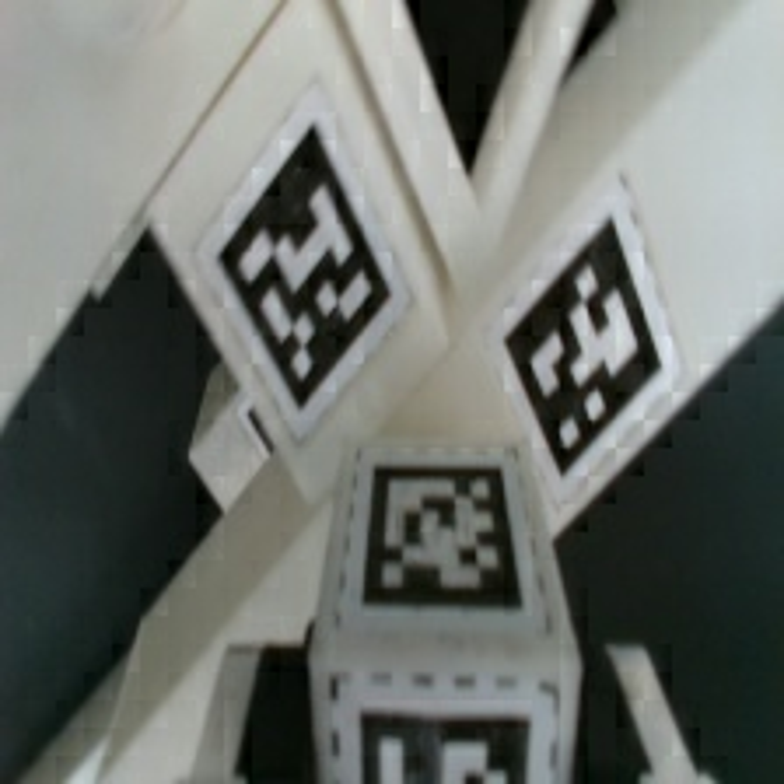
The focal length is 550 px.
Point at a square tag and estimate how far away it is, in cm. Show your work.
Pixel: (299, 264)
Edges: (223, 299), (381, 233)
Span in pixels = √((381 - 223)² + (299 - 233)²) = 171 px
Physical span ≈ 2.6 cm
Distance from the camera = focal length · physical span / span in pixels = 550 · 2.6 / 171 = 8.4 cm
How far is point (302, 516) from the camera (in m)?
0.101
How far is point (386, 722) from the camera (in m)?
0.063
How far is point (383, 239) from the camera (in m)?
0.086
